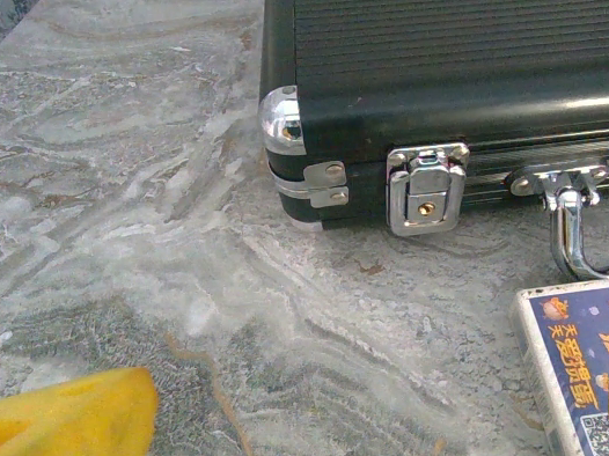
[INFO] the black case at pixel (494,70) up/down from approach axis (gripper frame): 5.3 centimeters up
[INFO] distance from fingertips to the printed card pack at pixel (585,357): 7.5 centimeters
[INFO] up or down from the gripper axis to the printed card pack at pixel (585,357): down
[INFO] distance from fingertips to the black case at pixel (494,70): 10.3 centimeters
